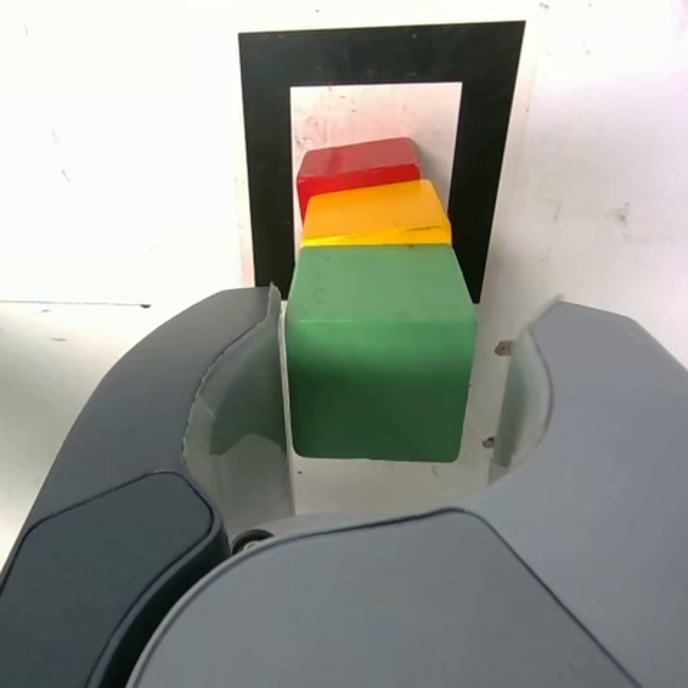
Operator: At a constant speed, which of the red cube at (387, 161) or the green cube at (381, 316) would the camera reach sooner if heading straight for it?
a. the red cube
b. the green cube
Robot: b
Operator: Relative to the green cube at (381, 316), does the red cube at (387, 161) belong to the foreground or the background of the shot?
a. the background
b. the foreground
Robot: a
